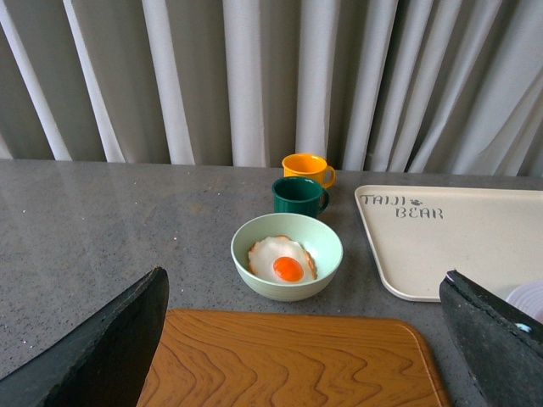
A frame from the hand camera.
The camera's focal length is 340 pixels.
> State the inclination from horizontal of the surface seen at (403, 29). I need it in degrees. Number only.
85
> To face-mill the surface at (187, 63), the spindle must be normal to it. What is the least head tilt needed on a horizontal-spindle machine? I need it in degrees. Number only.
2
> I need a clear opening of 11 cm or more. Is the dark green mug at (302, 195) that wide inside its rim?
No
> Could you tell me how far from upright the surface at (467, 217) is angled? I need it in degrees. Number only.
90
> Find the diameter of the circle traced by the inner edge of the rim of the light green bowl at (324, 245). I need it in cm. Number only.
12
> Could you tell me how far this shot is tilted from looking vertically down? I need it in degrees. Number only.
59
